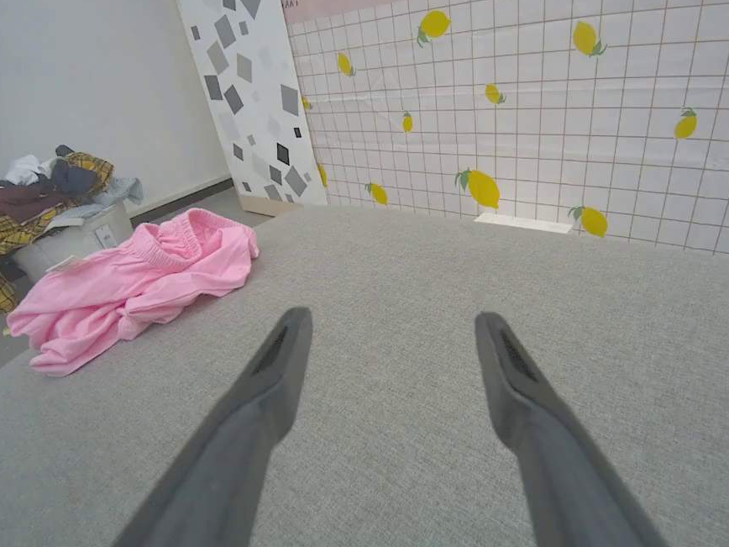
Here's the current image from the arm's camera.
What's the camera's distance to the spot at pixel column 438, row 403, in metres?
About 0.240 metres.
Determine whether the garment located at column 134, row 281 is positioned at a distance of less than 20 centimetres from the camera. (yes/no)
no
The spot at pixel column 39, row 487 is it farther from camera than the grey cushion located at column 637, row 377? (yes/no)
yes
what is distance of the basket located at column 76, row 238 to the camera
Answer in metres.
Maybe 1.271 metres.
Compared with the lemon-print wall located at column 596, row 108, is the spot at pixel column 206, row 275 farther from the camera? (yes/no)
no
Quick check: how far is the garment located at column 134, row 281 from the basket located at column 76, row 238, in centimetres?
Approximately 111.3 centimetres.
